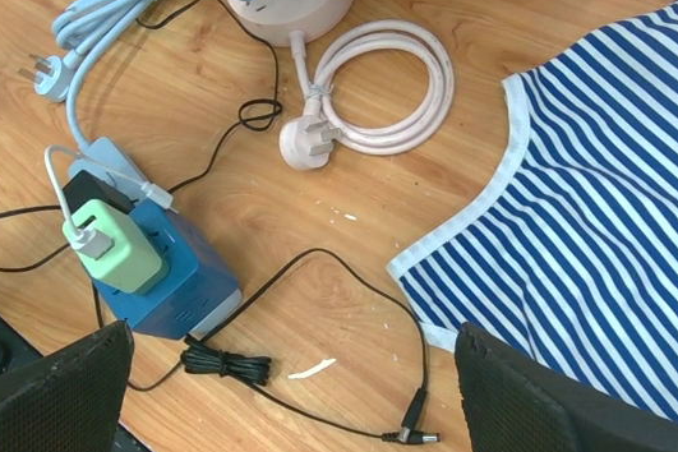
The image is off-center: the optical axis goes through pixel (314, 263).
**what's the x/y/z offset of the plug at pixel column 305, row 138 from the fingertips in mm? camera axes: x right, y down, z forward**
[0, -104, 223]

